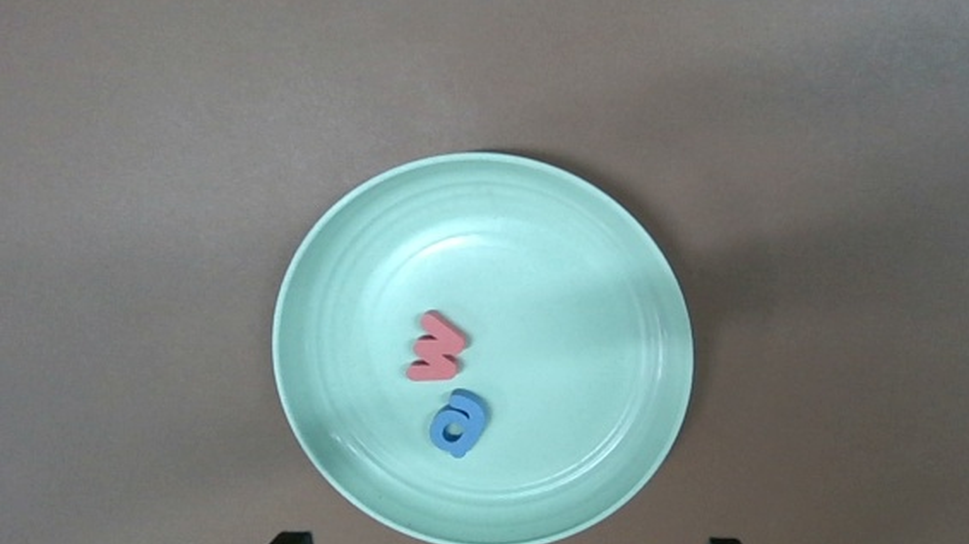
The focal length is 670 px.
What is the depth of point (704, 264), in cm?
32.6
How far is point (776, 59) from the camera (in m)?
0.300
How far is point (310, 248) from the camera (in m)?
0.301
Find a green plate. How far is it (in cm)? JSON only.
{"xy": [560, 291], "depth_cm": 32.4}
